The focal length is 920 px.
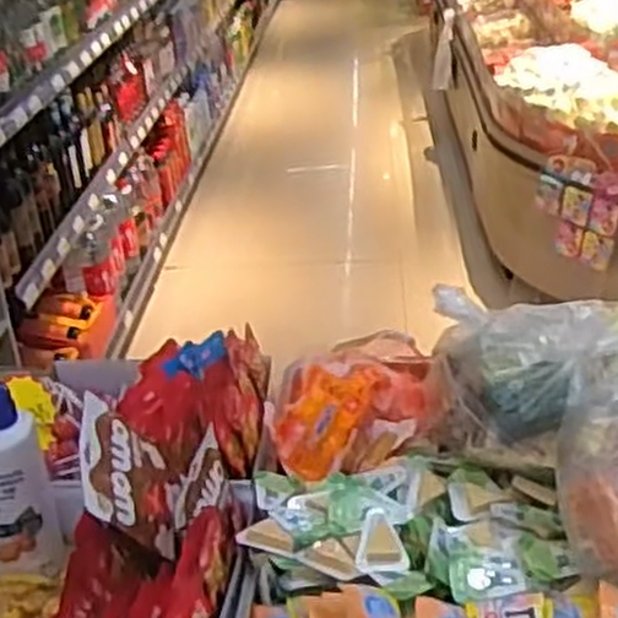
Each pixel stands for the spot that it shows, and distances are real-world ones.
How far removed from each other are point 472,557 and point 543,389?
0.179 meters

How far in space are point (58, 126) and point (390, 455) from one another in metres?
1.785

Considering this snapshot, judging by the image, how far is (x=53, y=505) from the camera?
94.9 cm

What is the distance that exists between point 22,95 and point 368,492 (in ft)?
5.426

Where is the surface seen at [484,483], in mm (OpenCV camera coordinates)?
(180, 179, 956)

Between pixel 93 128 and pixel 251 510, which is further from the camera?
pixel 93 128

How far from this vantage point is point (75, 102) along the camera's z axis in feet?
8.650

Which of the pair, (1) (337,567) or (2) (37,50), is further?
(2) (37,50)

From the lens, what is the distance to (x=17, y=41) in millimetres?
2224

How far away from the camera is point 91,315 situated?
262.2 cm

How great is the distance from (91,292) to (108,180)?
382 millimetres

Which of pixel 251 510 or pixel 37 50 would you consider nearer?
pixel 251 510

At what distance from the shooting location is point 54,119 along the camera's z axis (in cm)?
245.4

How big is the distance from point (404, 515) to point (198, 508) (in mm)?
202

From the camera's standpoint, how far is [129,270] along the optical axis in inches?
115.75

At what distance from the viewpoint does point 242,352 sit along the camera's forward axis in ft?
3.730

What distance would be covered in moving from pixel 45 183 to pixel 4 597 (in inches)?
65.14

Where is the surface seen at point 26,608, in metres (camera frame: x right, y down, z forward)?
(-0.265, 0.281, 0.860)

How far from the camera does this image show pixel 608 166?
2618mm

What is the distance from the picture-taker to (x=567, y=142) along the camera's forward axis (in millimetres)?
2690

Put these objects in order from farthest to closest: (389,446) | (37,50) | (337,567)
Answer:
(37,50)
(389,446)
(337,567)

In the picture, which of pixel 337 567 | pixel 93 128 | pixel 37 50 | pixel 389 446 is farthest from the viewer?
pixel 93 128

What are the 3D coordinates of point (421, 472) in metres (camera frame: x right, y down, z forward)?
(0.117, 0.171, 0.968)
